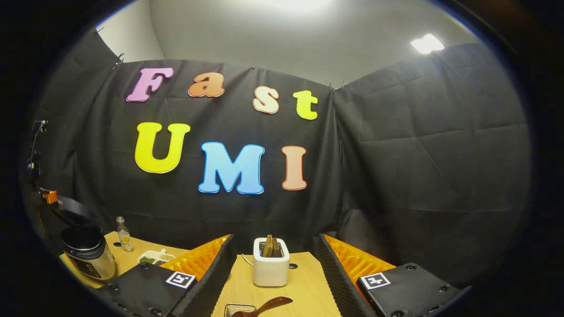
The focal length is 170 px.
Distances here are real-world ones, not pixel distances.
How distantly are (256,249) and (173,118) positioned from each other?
88.3 centimetres

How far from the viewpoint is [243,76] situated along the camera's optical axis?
3.552 feet

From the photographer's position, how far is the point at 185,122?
858 mm

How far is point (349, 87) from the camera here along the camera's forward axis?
1252 millimetres

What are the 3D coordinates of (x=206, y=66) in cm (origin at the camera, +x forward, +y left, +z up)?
(96.2, 54.0, 76.3)

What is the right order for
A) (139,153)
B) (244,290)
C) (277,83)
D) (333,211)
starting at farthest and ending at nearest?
(277,83), (333,211), (139,153), (244,290)

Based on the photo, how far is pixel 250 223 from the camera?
0.882 meters

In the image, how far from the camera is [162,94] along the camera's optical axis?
31.14 inches

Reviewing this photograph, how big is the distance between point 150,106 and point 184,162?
18.51 inches

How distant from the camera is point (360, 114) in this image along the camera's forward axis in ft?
3.469

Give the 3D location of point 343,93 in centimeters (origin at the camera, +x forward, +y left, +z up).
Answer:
(129.7, -52.9, 63.7)

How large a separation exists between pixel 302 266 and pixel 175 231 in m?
0.710

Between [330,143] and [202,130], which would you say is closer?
[202,130]

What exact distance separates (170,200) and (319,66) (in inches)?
81.38

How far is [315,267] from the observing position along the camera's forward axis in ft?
1.900

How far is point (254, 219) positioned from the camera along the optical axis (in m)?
0.894

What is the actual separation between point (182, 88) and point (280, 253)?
1.141 metres

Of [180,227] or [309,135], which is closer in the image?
[180,227]

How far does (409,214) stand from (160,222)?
1.271m

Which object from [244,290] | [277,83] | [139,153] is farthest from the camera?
[277,83]

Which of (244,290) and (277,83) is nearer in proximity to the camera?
(244,290)

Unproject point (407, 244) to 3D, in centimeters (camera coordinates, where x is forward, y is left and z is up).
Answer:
(50.9, -57.3, -43.0)

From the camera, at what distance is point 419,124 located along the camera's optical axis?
0.641 metres
